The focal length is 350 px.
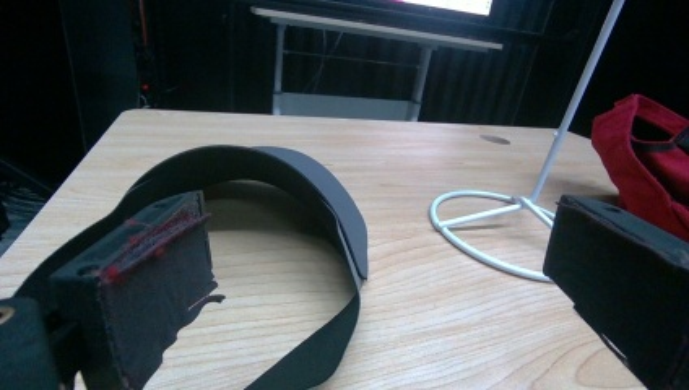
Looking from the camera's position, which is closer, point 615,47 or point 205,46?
point 615,47

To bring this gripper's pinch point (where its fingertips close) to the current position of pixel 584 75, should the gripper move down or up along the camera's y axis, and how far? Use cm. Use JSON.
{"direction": "up", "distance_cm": 9.2}

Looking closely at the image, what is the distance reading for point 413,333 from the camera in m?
0.188

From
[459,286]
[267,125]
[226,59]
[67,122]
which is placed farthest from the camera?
[226,59]

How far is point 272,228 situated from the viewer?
0.261 meters

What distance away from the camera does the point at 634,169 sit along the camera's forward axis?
31.1cm

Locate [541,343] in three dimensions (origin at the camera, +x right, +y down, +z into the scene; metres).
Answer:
(0.109, 0.082, 0.193)

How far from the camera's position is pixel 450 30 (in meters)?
1.280

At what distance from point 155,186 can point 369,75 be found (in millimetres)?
2041

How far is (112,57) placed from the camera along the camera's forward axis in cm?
123.9

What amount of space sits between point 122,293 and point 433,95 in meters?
2.469

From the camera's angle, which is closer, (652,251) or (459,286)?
(652,251)

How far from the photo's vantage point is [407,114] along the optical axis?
1.972 m

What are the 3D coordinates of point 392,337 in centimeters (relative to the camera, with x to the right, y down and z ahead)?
(2.5, 7.4, 18.4)

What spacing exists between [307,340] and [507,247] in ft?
0.600

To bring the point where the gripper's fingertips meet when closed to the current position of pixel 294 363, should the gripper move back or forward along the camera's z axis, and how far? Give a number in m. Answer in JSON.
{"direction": "forward", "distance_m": 0.044}

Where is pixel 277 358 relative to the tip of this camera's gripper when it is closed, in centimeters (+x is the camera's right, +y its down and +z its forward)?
(-4.1, 6.9, 5.1)

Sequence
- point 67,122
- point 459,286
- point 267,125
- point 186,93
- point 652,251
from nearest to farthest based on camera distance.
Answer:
point 652,251, point 459,286, point 267,125, point 67,122, point 186,93

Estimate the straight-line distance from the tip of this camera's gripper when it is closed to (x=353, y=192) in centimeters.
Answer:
21.9

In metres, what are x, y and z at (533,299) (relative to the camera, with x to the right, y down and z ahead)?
(0.122, 0.067, 0.226)

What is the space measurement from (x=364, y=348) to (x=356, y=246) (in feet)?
0.253

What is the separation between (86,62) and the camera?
3.981 ft

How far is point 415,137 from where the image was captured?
20.91 inches

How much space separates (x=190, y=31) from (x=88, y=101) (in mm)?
566

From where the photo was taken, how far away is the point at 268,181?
231mm

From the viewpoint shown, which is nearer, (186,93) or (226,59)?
(226,59)

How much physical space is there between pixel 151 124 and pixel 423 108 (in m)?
2.156
